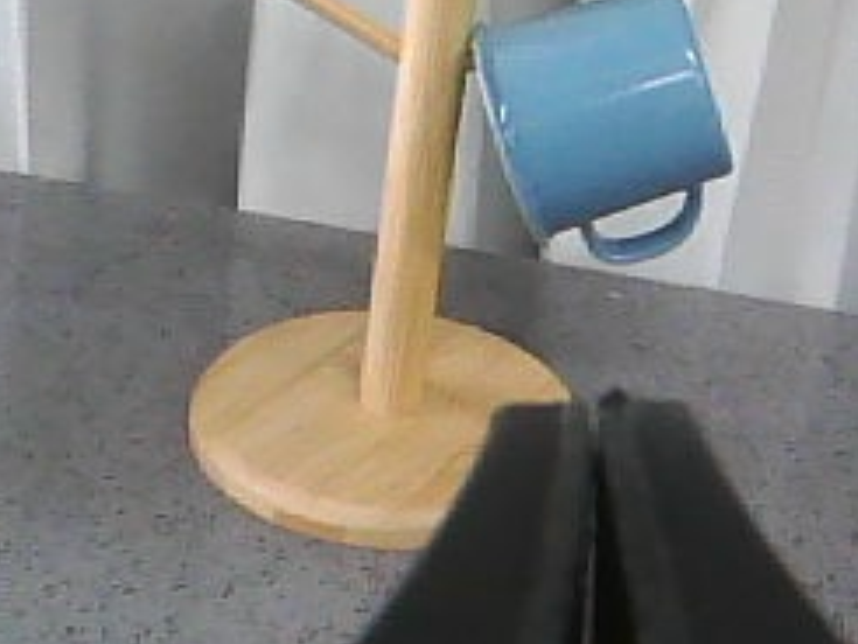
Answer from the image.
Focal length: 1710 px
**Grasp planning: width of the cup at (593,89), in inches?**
2.7 inches

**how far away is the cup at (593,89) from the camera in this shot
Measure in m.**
0.517 meters

